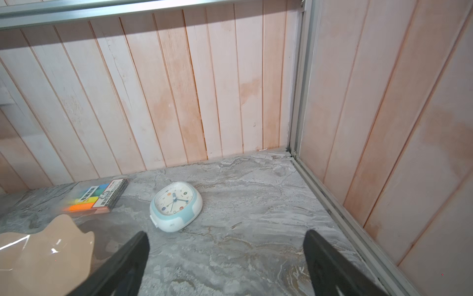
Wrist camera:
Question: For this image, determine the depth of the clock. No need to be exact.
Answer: 0.33 meters

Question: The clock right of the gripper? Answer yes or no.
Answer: No

